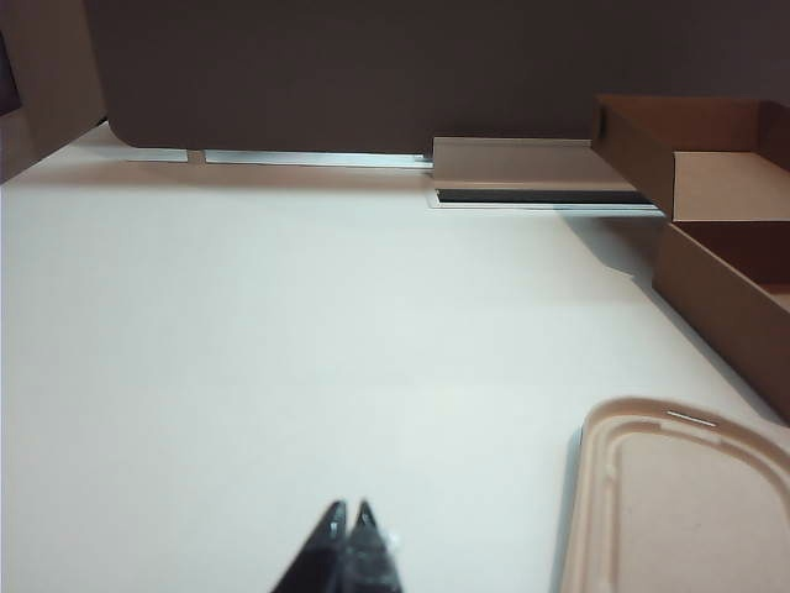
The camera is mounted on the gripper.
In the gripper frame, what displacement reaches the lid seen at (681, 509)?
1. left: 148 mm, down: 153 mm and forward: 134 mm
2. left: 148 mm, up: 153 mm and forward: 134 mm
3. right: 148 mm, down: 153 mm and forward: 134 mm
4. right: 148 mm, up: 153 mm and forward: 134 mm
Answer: 3
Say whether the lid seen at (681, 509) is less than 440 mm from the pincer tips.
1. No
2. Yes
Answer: 2
